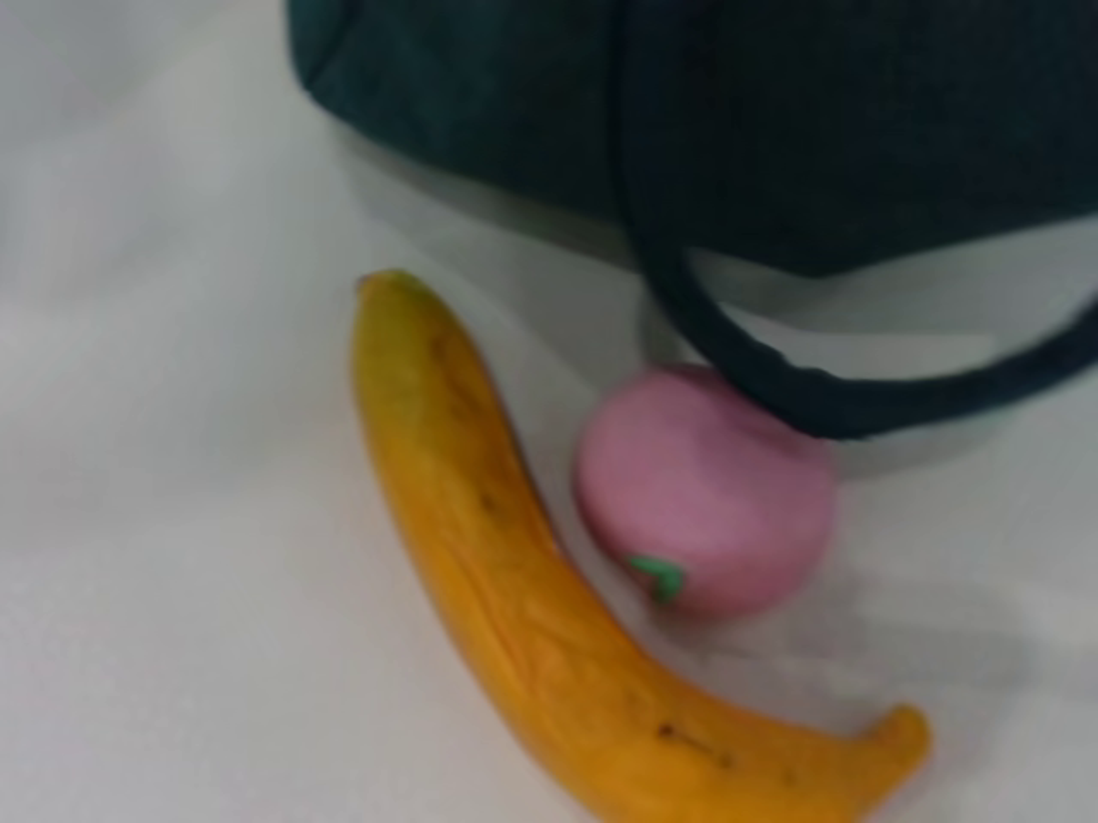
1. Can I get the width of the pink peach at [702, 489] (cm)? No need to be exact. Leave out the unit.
8
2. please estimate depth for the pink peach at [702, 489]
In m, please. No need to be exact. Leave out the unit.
0.29
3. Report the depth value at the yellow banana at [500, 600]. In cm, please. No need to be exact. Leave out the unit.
28
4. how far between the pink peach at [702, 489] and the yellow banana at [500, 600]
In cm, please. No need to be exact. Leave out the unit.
6
